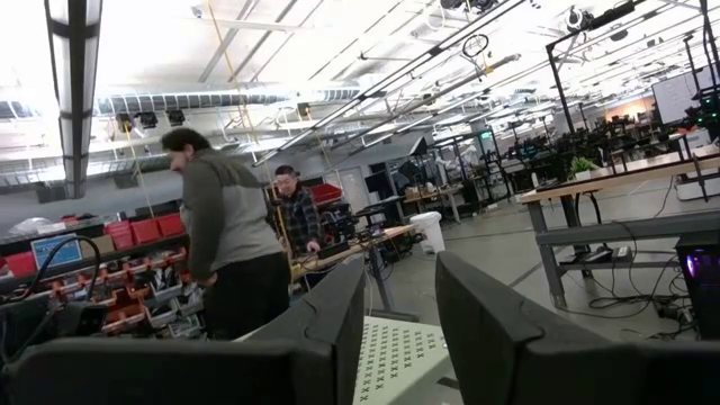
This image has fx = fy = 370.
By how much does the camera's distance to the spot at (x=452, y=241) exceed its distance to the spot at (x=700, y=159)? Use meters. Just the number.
3.46
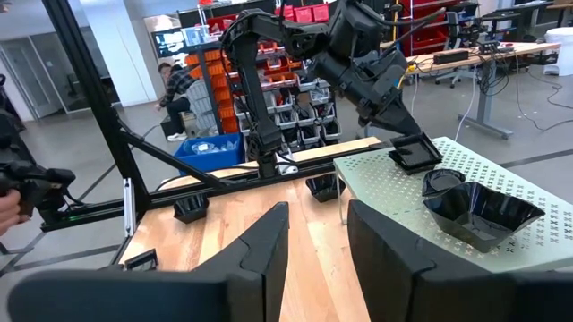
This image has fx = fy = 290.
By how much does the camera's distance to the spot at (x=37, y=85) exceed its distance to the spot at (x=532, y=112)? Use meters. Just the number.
2.22
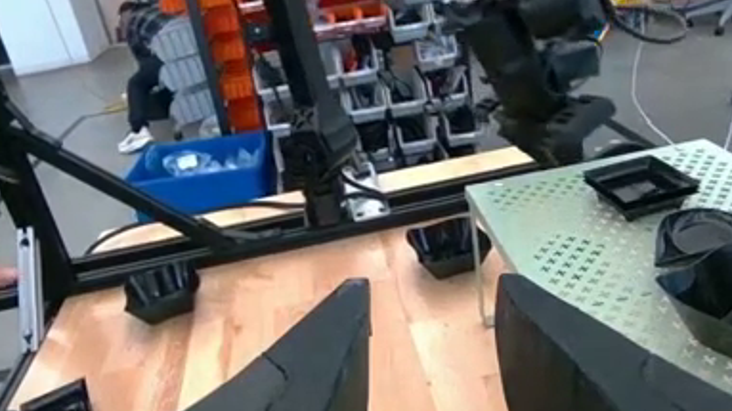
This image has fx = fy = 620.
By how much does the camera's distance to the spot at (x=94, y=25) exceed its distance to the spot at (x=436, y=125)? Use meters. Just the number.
2.77
